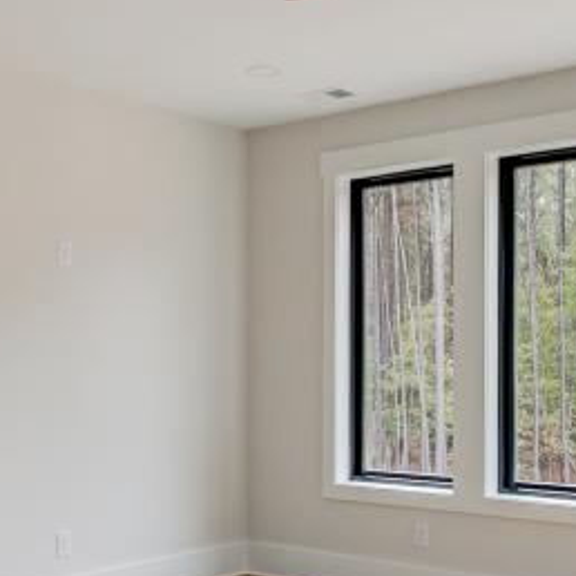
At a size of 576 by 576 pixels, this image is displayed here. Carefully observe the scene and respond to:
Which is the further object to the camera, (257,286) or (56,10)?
(257,286)

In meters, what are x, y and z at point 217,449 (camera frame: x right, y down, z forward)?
(-0.40, 0.92, 5.70)

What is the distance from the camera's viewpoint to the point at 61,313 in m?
4.90

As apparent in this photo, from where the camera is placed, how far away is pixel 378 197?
18.4ft

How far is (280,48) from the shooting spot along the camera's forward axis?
14.6 ft

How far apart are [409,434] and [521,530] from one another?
0.85 meters

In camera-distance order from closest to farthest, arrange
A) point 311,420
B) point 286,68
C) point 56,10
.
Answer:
point 56,10 < point 286,68 < point 311,420

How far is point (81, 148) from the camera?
199 inches

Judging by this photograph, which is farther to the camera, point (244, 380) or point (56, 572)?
point (244, 380)

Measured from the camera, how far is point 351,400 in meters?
5.56

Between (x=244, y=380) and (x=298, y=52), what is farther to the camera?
(x=244, y=380)

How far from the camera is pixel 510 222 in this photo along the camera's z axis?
5.07 m

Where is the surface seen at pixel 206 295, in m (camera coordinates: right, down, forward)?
(-0.46, 0.05, 5.70)

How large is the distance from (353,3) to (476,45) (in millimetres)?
759

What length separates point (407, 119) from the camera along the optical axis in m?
5.34

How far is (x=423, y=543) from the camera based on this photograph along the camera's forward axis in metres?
5.07

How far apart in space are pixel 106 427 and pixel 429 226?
1.98 m

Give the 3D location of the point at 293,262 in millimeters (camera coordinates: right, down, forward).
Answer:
(32, -138, 5764)

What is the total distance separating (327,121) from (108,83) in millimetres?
1267

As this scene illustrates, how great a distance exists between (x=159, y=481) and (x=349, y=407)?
111 centimetres

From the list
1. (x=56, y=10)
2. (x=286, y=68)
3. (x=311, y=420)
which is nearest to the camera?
(x=56, y=10)

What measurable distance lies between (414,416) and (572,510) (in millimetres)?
1058

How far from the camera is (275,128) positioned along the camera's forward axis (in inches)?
232
